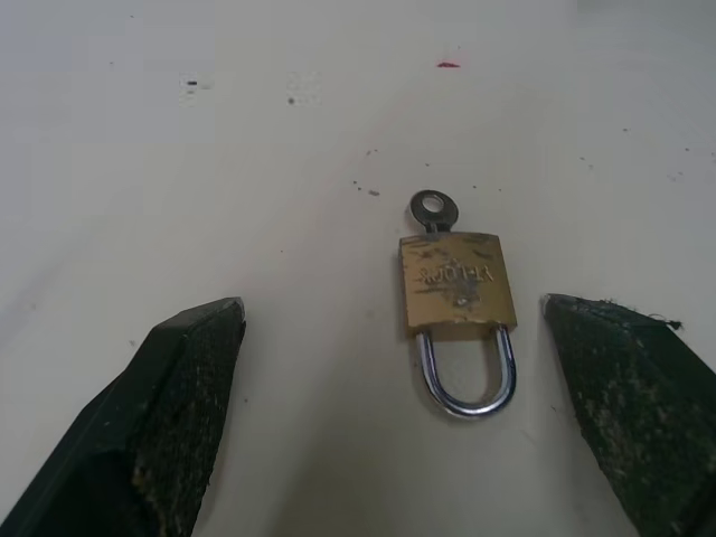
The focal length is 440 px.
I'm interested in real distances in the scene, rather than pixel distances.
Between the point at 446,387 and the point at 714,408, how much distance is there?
1.88 inches

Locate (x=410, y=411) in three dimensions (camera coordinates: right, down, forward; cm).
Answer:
(1.1, 3.0, 9.5)

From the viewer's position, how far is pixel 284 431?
93 millimetres

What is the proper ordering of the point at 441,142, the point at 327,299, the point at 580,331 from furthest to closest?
the point at 441,142
the point at 327,299
the point at 580,331

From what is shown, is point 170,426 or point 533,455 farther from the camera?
point 533,455

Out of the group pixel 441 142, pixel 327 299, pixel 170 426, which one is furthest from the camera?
pixel 441 142

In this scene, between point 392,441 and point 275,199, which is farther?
point 275,199

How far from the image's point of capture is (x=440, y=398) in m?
0.09

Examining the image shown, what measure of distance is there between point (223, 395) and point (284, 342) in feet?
0.06

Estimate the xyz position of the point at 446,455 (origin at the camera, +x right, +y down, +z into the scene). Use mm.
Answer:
(18, 38, 90)

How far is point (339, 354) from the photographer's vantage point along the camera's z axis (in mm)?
102

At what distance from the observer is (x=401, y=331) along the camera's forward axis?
104 mm

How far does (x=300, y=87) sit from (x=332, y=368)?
9.7 centimetres

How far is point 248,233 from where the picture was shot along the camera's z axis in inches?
4.66

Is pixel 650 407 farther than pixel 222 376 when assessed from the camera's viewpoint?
No

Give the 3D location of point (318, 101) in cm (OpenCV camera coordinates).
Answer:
(-1.3, -5.5, 14.4)

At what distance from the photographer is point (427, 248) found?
10.3 centimetres

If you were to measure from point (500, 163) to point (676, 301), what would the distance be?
5.8 cm

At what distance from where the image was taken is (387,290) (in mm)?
110

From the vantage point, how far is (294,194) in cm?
12.5

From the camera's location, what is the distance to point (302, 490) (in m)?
0.09

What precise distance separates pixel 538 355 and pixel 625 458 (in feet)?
0.10
